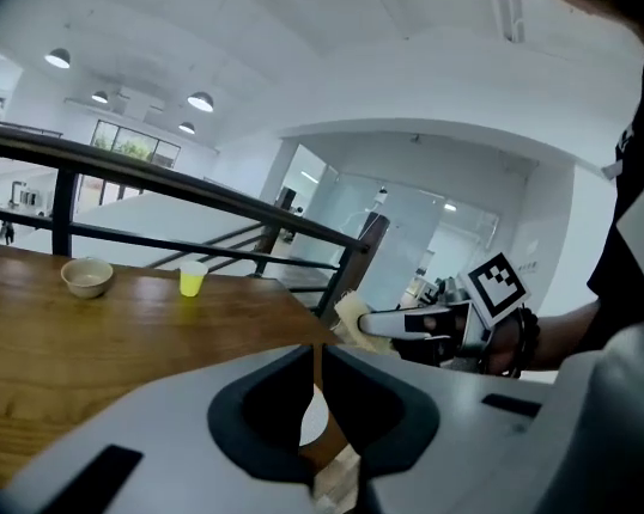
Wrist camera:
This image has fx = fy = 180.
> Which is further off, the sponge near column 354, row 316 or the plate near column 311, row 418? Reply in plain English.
Between the sponge near column 354, row 316 and the plate near column 311, row 418, the object deeper in the scene is the plate.
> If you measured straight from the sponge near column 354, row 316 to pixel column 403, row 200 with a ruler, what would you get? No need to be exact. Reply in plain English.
A straight line from the sponge near column 354, row 316 to pixel column 403, row 200 would be 3.8 metres long.
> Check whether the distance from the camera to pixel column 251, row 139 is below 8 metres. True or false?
True
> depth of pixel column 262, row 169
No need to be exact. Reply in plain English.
The image puts pixel column 262, row 169 at a depth of 3.3 metres.
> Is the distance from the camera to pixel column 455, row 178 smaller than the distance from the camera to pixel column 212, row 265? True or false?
False
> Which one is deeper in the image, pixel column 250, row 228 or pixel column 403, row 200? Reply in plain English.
Checking pixel column 403, row 200 against pixel column 250, row 228, the farther from the camera turns out to be pixel column 403, row 200.
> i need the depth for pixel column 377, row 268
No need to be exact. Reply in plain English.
Along the camera's viewing axis, pixel column 377, row 268 is 3.6 metres out.
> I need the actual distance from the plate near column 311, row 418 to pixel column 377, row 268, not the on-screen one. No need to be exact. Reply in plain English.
As the crow flies, the plate near column 311, row 418 to pixel column 377, row 268 is 3.6 metres.
